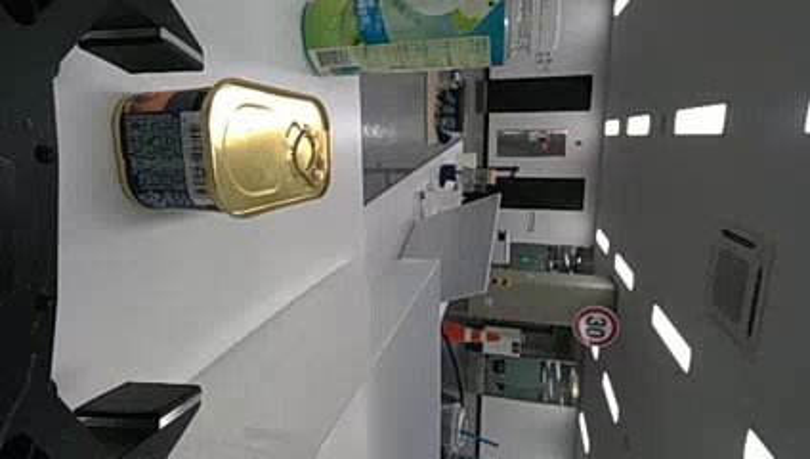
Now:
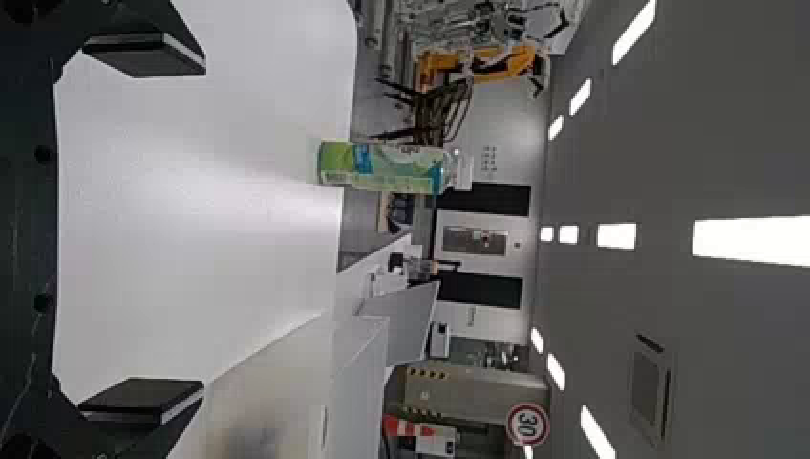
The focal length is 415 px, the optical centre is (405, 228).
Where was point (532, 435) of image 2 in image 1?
[600, 336]
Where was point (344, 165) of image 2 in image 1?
[343, 35]
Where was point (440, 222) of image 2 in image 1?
[493, 127]
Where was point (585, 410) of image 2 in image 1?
[657, 309]
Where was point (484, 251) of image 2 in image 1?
[542, 153]
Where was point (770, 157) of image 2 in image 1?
out of view
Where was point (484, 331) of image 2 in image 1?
[545, 235]
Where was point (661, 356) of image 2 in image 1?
[753, 251]
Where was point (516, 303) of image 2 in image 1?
[579, 204]
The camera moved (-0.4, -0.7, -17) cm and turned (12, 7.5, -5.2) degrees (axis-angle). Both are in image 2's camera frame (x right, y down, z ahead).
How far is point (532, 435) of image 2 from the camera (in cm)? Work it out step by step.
In image 1: (600, 336)
Lens distortion: small
Without the rotation = (600, 336) rotated by (-12, -7.5, 5.2) degrees = (536, 443)
Shift in y = 443 - 435 = 8 px, too small to triangulate
Estimated depth ≈ 447.4 cm
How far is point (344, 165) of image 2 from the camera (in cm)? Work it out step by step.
In image 1: (343, 35)
Lens distortion: small
Without the rotation = (343, 35) rotated by (-12, -7.5, 5.2) degrees = (306, 122)
Shift in y = 122 - 165 = -43 px
Pixels from centre = 122 - 228 = -106 px
Depth = (focal length · move down - pixels from centre · move ahead) / shift = (415 · (-0.7) - (-106) · (-17)) / (-43) = (-290.5 - 1802) / (-43) = -2092.5 / (-43) = 48.7 cm
